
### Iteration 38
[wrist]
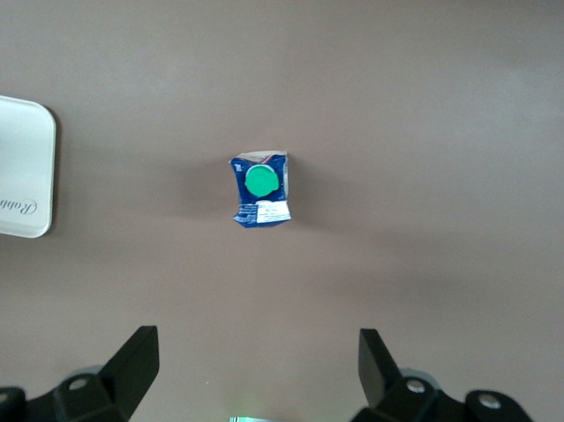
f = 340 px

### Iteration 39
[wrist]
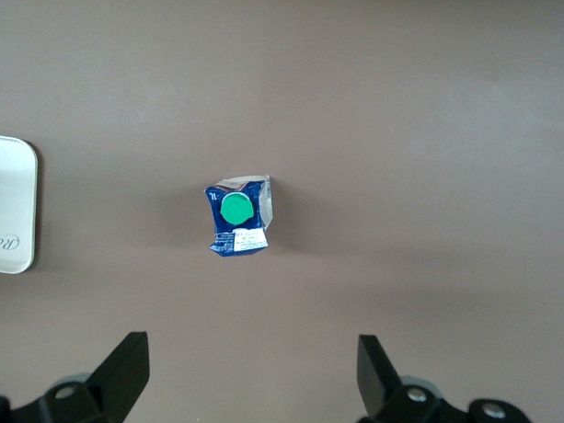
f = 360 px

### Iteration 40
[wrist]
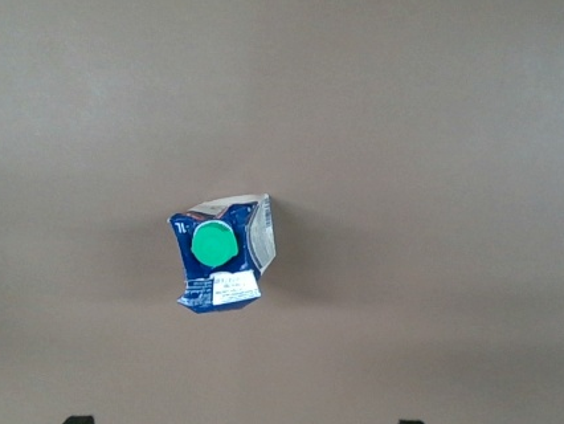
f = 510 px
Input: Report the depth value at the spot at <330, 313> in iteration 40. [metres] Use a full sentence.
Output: From the lens, the spot at <330, 313> in iteration 40 is about 0.574 m away.
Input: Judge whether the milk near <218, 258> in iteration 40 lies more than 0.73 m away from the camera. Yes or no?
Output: no
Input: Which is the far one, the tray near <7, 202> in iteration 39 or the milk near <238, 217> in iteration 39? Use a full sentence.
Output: For the tray near <7, 202> in iteration 39 versus the milk near <238, 217> in iteration 39, the deeper object is the tray.
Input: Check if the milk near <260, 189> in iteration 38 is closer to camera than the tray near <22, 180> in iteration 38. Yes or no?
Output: yes
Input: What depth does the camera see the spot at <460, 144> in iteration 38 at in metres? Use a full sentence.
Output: Looking through the camera, the spot at <460, 144> in iteration 38 is about 0.546 m away.
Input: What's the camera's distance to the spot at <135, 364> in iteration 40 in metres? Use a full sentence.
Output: The range from the camera to the spot at <135, 364> in iteration 40 is 0.590 m.
